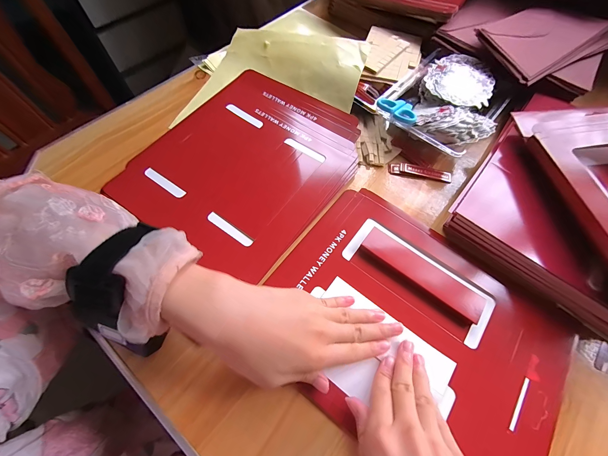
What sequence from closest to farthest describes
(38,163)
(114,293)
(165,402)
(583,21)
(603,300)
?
(114,293)
(165,402)
(603,300)
(38,163)
(583,21)

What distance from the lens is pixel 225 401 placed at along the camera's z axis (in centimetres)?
20.7

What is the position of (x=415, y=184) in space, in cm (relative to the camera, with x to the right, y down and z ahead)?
(13.5, -5.2, 31.5)

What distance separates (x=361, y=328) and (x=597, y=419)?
0.669ft

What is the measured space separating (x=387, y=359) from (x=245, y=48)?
452 millimetres

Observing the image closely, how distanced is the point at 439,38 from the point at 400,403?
0.458m

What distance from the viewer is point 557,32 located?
0.360m

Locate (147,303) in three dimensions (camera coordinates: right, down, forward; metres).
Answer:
(-0.097, 0.047, 0.161)

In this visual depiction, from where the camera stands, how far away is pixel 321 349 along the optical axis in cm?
19.3

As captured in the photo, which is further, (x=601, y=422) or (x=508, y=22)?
(x=508, y=22)

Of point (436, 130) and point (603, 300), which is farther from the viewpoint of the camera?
point (436, 130)

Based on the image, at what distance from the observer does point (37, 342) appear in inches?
8.07

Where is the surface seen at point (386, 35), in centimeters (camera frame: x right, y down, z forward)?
(12.6, -29.4, 39.8)

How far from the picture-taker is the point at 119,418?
28.9 centimetres

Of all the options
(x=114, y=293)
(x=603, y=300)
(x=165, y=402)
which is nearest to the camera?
(x=114, y=293)

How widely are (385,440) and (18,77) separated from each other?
910 mm

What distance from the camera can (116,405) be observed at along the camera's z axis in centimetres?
29.9

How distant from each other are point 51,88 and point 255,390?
867 mm

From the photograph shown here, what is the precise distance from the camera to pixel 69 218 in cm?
17.4

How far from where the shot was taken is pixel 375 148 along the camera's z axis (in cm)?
33.0

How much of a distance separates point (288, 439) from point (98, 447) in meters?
0.199

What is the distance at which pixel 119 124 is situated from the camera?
1.079ft

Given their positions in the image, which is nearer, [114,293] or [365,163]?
[114,293]
